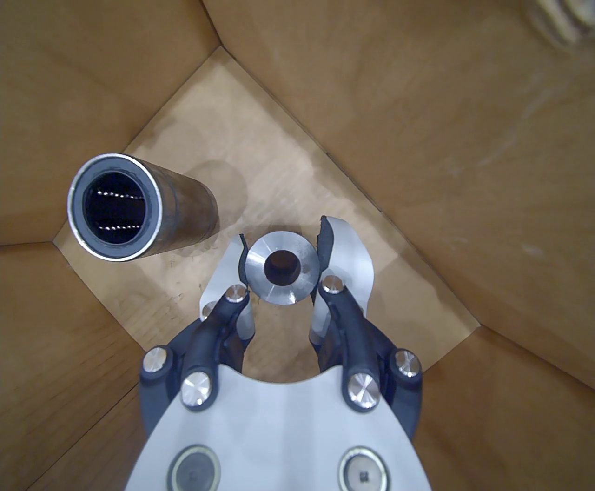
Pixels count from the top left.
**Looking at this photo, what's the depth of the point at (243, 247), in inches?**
I'd estimate 4.1 inches.

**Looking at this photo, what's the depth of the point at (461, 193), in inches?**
I'd estimate 2.9 inches.

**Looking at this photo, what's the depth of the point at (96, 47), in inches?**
I'd estimate 4.1 inches.

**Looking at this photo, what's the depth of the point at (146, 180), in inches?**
I'd estimate 3.9 inches.

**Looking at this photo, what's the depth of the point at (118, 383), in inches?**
I'd estimate 5.8 inches.

